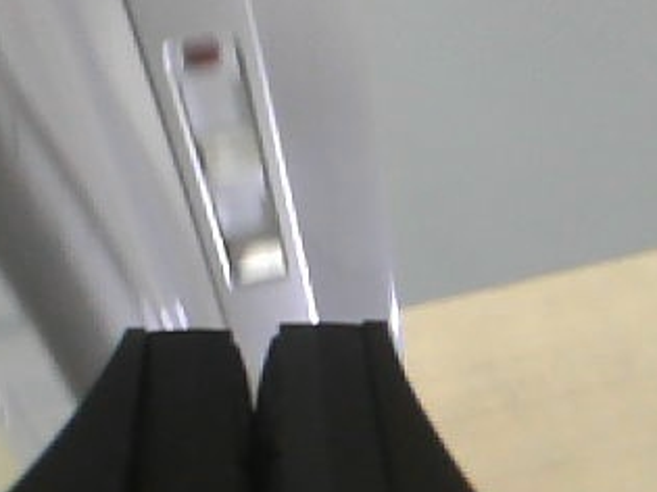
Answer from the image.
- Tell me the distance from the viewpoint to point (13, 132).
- It's about 7.8 in away.
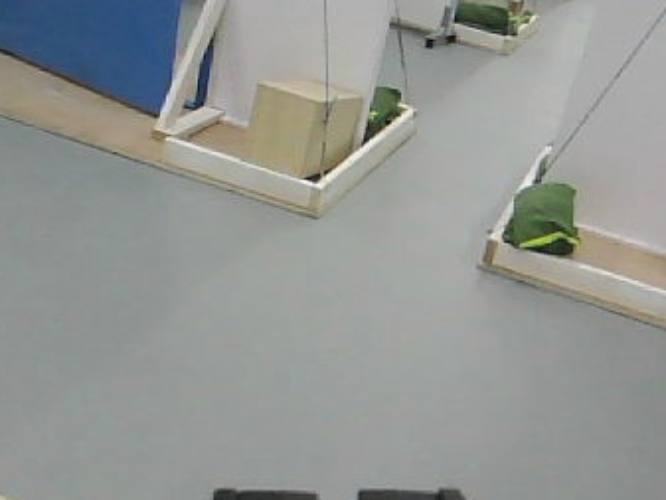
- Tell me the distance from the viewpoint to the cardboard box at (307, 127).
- It's about 115.2 in away.
